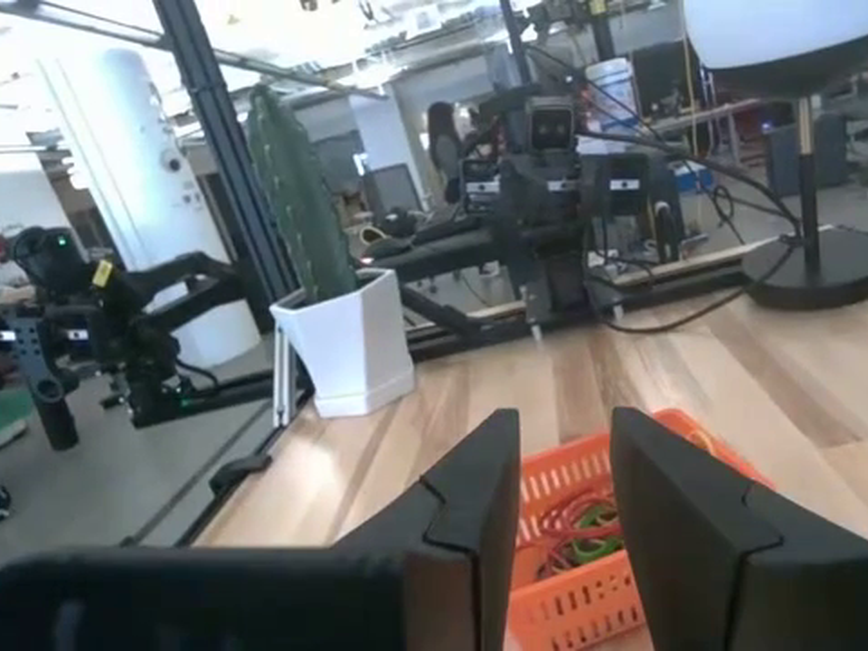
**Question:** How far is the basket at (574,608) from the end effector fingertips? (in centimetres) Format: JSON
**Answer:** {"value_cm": 19.7}

